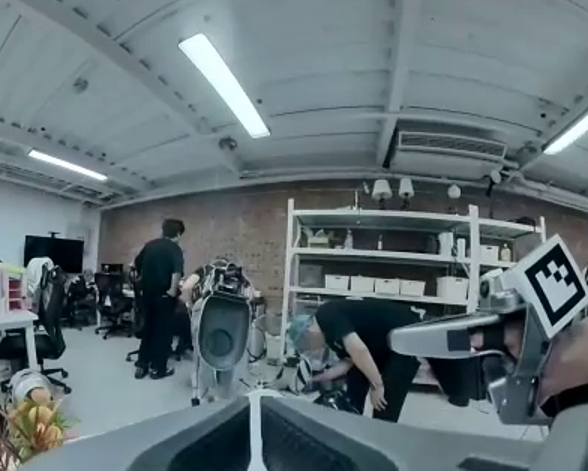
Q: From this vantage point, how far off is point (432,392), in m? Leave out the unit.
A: 1.9
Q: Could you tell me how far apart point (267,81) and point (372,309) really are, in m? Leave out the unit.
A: 2.1
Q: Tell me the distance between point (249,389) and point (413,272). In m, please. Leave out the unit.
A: 2.3
